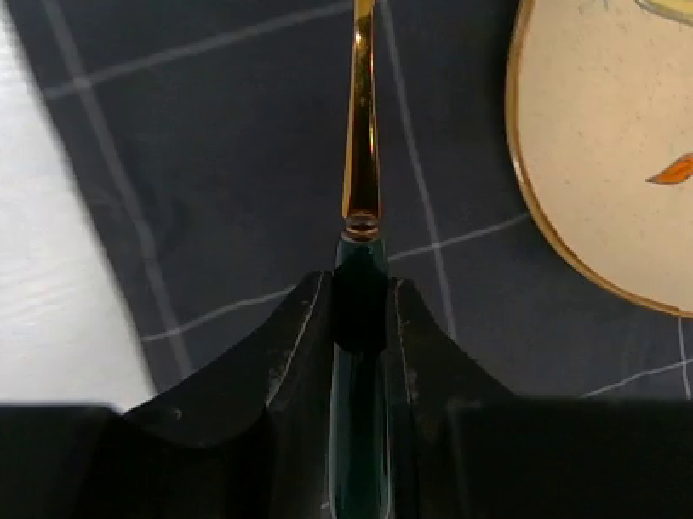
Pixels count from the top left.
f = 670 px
Prompt: How far apart, point to point, are the fork at column 361, row 17 and the spot at pixel column 465, row 164? Report lengths in cm. Answer in a sentence.
Response: Going straight from the fork at column 361, row 17 to the spot at pixel column 465, row 164 covers 11.6 cm.

Prompt: From the camera's point of view, which is nearer: the spot at pixel column 201, row 194 or the fork at column 361, row 17? Answer in a sentence.
Response: Between the spot at pixel column 201, row 194 and the fork at column 361, row 17, the one that comes first in depth is the fork at column 361, row 17.

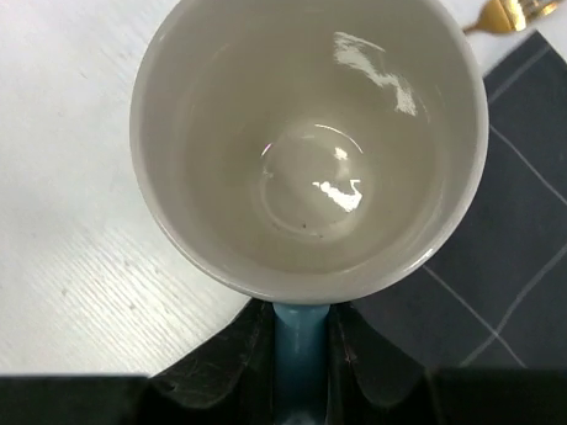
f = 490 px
Prompt: How far apart, point to point, are the mug at column 311, row 120 and the spot at pixel column 44, row 235? Report lengths in cm. Answer in a sentence.
Response: Going straight from the mug at column 311, row 120 to the spot at pixel column 44, row 235 covers 19.3 cm.

Prompt: From the camera's point of view, which is nearer: the mug at column 311, row 120 or the spot at pixel column 536, row 170? Answer in a sentence.
Response: Between the mug at column 311, row 120 and the spot at pixel column 536, row 170, the one that comes first in depth is the mug at column 311, row 120.

